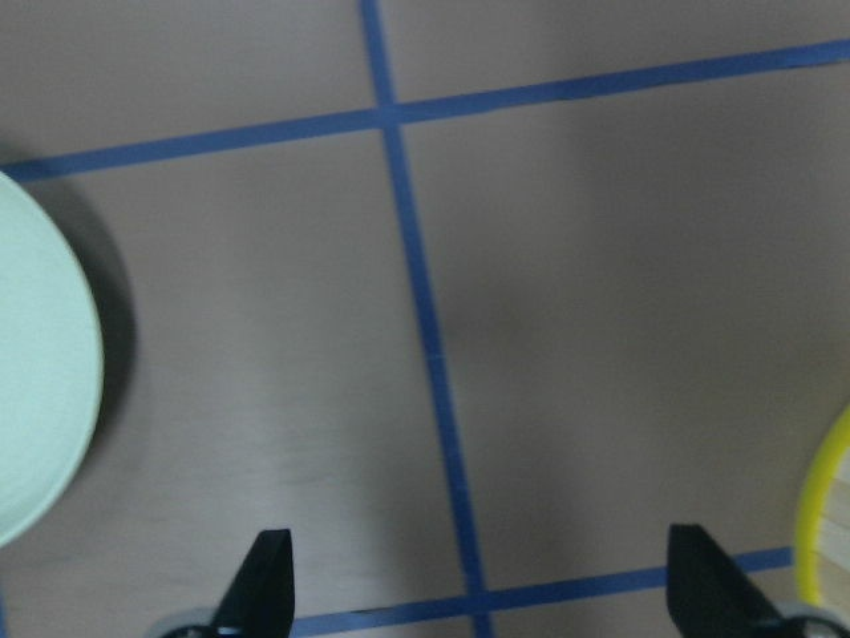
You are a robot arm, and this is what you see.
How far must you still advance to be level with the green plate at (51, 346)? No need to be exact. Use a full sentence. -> The forward offset of the green plate at (51, 346) from the gripper's fingertips along the approach axis is 14 centimeters.
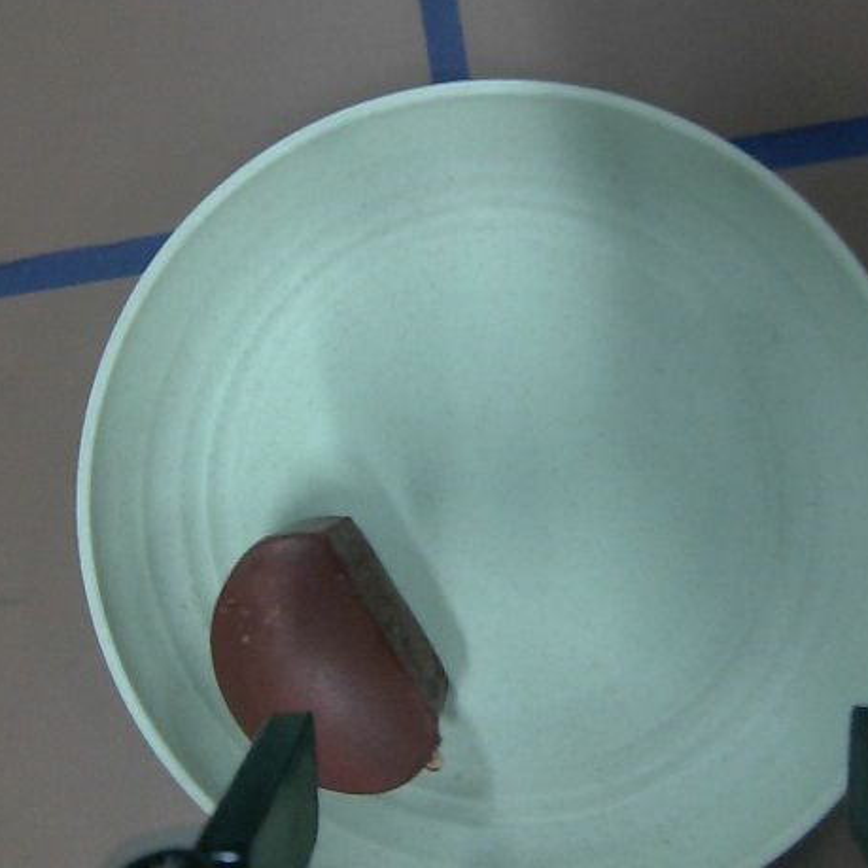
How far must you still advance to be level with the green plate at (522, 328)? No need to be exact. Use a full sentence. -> The forward offset of the green plate at (522, 328) from the gripper's fingertips along the approach axis is 7 centimeters.
